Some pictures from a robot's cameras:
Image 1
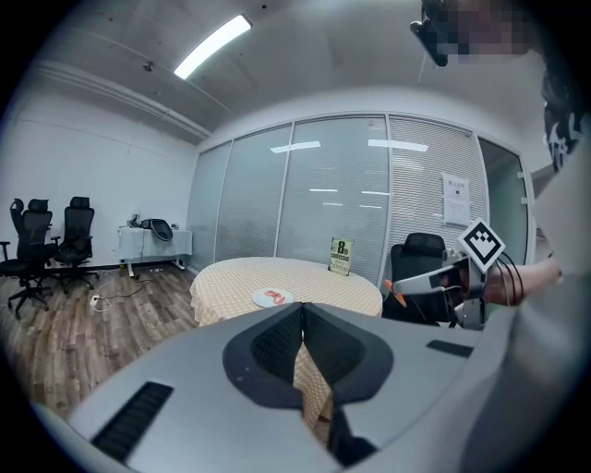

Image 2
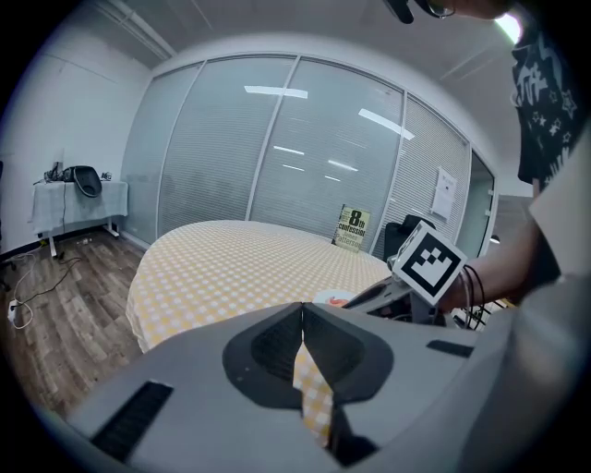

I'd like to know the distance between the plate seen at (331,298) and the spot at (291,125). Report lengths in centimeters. Close to 124.1 centimeters.
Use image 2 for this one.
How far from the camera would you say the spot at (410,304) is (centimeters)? Around 13.1 centimeters.
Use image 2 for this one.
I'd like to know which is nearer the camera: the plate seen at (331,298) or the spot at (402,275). The spot at (402,275), it seems.
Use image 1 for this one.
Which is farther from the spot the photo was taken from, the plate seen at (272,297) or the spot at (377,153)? The farther one is the spot at (377,153).
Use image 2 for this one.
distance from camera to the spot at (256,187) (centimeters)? The camera is 107.0 centimeters from the spot at (256,187).
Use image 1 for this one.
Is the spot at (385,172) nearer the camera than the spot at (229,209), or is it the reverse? The spot at (385,172) is closest.
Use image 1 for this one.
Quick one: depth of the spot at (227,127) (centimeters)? The depth is 201.6 centimeters.
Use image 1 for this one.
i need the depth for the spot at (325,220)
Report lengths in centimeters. 134.6 centimeters.
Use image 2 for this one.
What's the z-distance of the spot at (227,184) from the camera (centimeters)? That's 106.0 centimeters.
